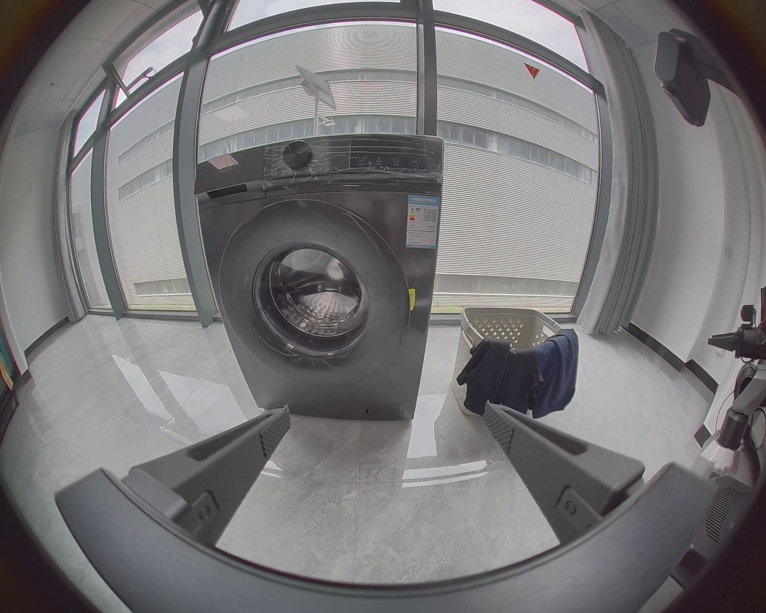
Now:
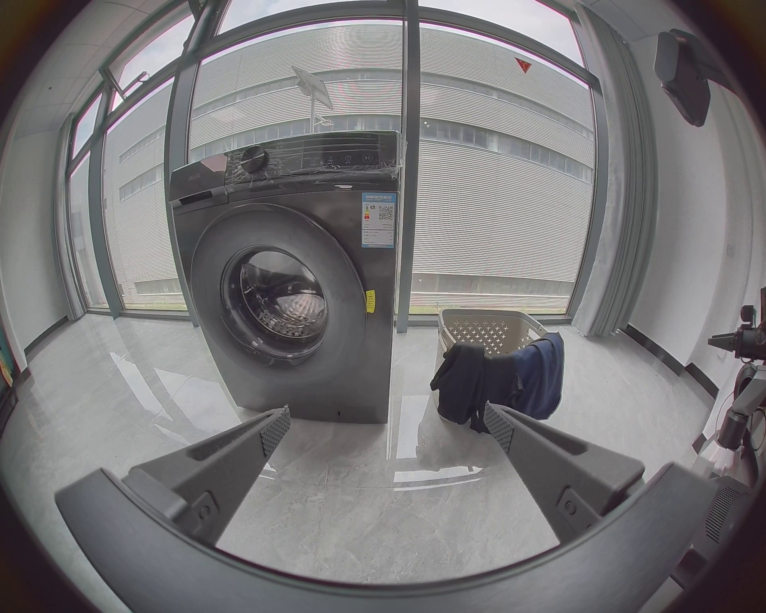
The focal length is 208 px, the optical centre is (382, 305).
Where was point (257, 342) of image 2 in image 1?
[289, 341]
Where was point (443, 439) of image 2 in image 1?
[467, 433]
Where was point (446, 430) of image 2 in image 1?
[469, 424]
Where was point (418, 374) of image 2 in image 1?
[436, 372]
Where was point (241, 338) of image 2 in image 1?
[271, 337]
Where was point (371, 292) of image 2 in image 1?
[412, 291]
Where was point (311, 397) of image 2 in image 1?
[340, 396]
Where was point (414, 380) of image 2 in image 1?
[432, 377]
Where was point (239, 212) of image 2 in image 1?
[281, 207]
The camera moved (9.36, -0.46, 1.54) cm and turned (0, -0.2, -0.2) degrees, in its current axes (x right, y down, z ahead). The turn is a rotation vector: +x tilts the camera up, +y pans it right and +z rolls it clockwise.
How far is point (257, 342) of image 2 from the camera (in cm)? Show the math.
In image 1: (289, 341)
Lens distortion: too large to triangulate
Depth ≈ 54.0 cm
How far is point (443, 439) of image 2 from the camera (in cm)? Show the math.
In image 1: (467, 433)
Lens distortion: too large to triangulate
Depth ≈ 61.9 cm
